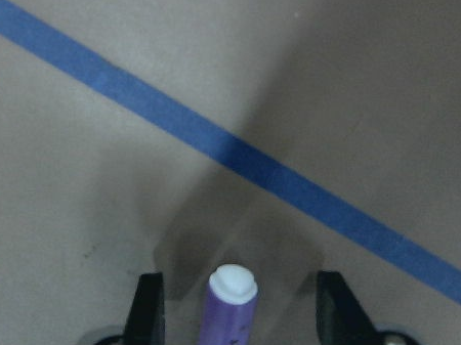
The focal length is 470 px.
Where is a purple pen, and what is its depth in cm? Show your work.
Position in the image: (231, 303)
Edges: (203, 316), (251, 324)
Span in pixels = √((251 − 203)² + (324 − 316)²) = 49 px
Actual span ≈ 1.5 cm
Depth = focal length × actual span / span in pixels = 470 × 1.5 / 49 = 14.4 cm
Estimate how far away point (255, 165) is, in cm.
14.3
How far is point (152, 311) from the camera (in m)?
0.130
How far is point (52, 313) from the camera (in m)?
0.163
